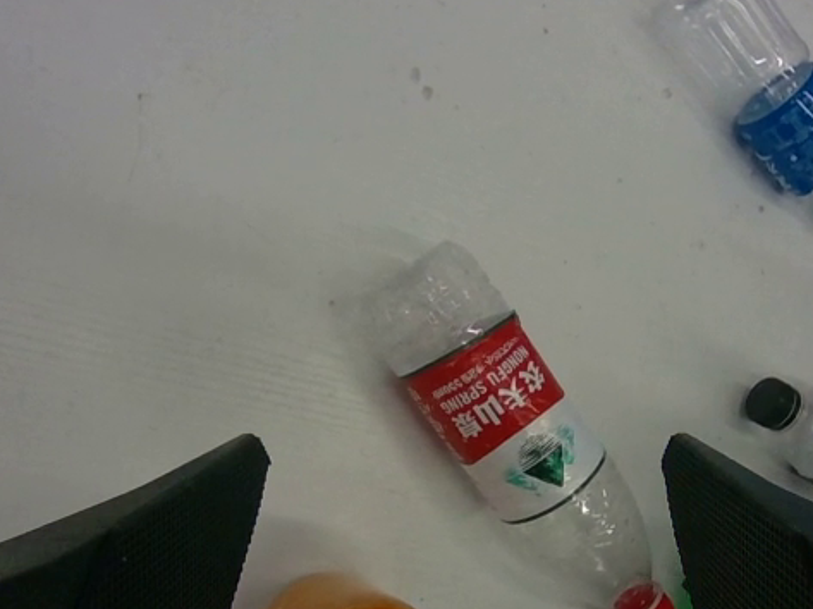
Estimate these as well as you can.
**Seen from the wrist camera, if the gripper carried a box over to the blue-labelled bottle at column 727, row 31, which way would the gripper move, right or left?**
right

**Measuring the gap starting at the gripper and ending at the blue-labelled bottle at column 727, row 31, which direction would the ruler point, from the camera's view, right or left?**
right

